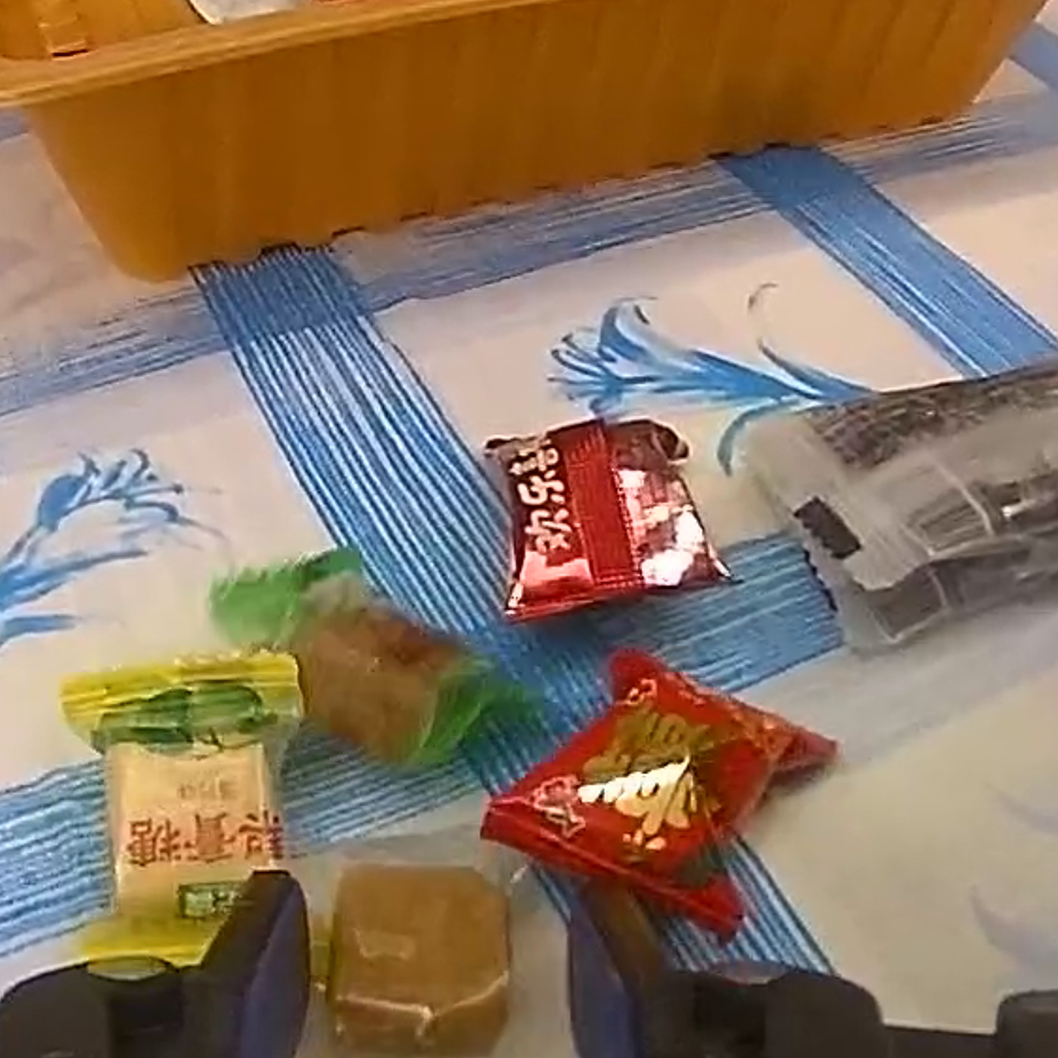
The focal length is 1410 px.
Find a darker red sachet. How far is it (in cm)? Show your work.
Position in the image: (603, 526)
Edge pixels: (508, 531), (691, 494)
Apparent span = √((691 - 508)² + (531 - 494)²) = 187 px
Actual span ≈ 2.9 cm
Depth = focal length × actual span / apparent span = 1410 × 2.9 / 187 = 21.9 cm
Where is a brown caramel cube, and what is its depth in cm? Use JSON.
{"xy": [415, 955], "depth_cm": 15.9}
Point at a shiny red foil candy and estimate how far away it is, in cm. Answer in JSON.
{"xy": [652, 791], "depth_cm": 17.0}
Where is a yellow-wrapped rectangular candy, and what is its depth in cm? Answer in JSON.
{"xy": [189, 801], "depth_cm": 17.2}
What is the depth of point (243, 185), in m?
0.26
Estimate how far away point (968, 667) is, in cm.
20.2
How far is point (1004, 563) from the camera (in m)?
0.20
